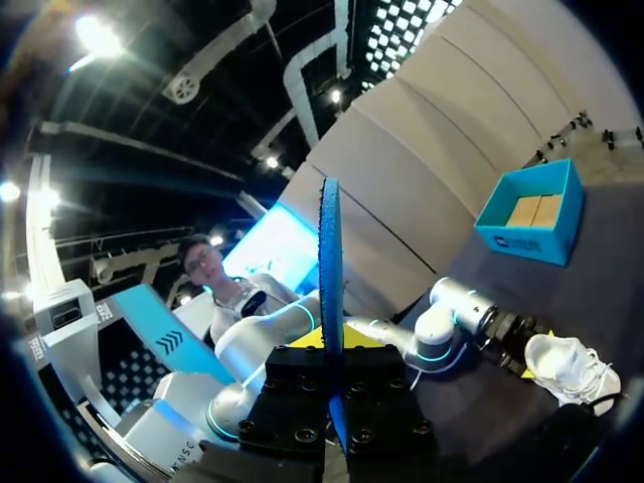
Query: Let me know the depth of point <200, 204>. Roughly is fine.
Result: 458 cm
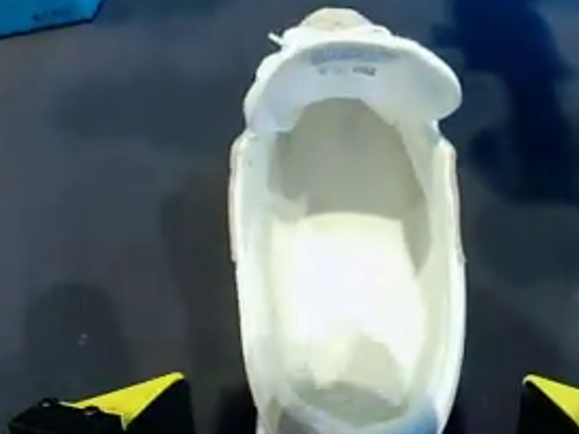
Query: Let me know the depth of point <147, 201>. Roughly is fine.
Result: 29 cm
